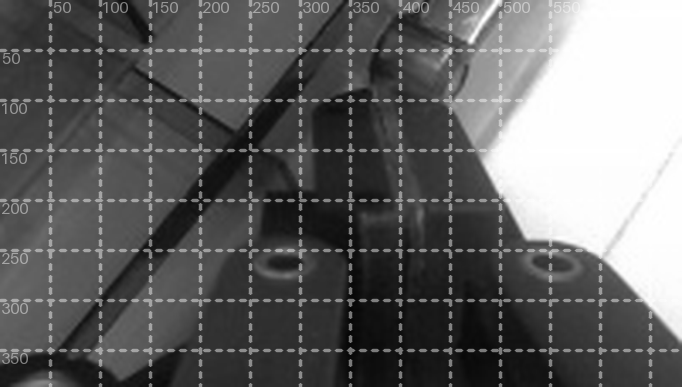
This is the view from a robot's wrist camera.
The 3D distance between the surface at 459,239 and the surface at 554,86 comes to 46 millimetres.
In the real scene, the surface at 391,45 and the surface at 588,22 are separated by 41 millimetres, point to point.
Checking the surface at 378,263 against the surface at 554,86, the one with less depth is the surface at 378,263.
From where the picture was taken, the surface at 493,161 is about 115 millimetres away.
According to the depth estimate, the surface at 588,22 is 122 millimetres from the camera.
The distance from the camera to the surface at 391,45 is 99 millimetres.
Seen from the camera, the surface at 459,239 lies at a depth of 83 millimetres.
